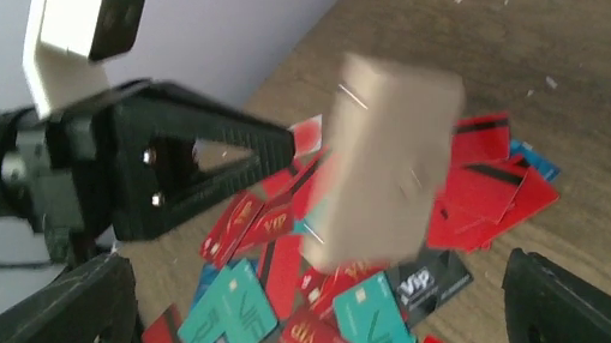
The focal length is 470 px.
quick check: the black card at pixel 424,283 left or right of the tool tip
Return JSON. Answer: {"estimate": "right"}
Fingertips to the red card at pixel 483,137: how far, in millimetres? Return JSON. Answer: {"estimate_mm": 375}
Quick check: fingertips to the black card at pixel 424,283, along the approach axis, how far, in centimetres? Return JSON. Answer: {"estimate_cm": 21.8}
